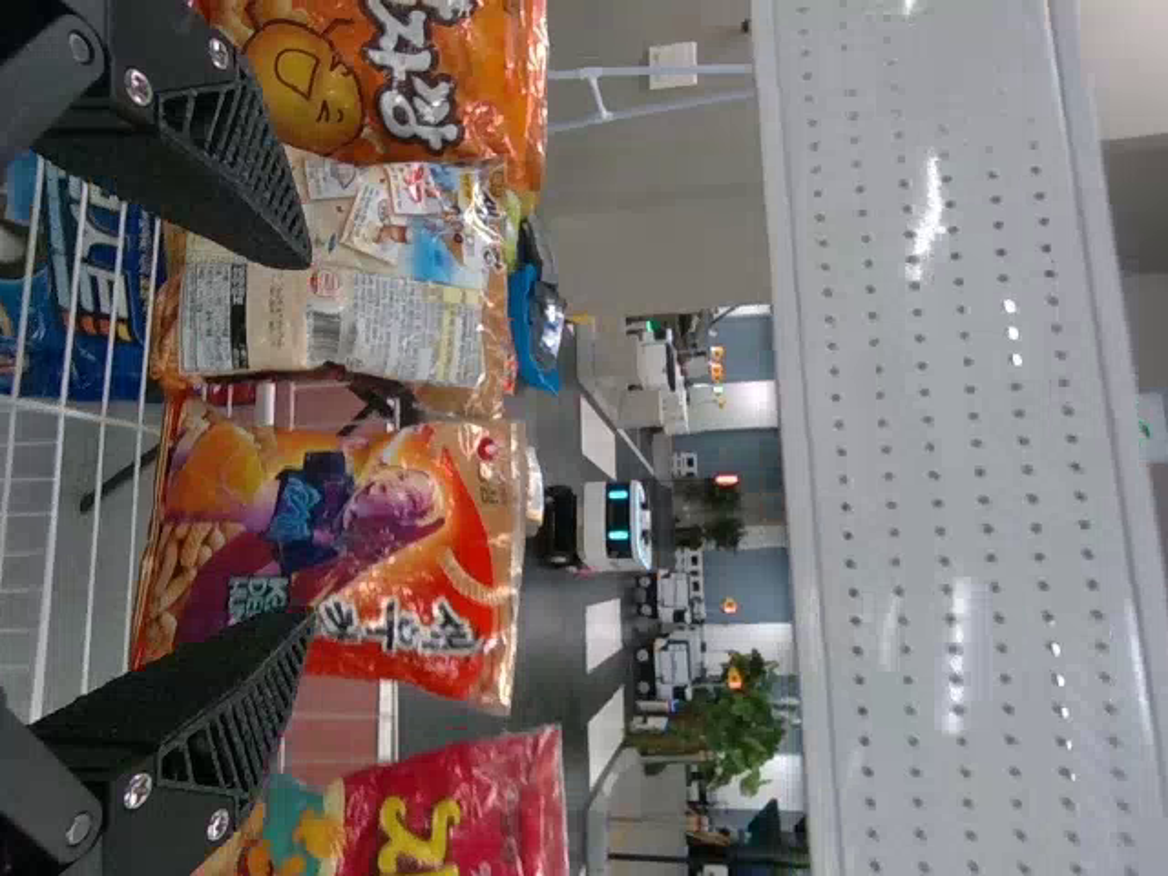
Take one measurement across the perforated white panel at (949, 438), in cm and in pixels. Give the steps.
True size ≈ 18.5 cm
Edges: (784, 450), (1134, 425)
Size in pixels = √((1134 - 784)² + (450 - 425)²) = 351 px
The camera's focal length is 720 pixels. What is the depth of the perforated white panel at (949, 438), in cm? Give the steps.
Distance from the camera = focal length · true size / size in pixels = 720 · 18.5 / 351 = 37.9 cm
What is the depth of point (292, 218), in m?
0.15
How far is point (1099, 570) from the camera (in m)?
0.38
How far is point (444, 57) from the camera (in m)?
0.45
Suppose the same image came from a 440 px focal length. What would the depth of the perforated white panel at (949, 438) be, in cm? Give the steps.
Distance from the camera = focal length · true size / size in pixels = 440 · 18.5 / 351 = 23.2 cm
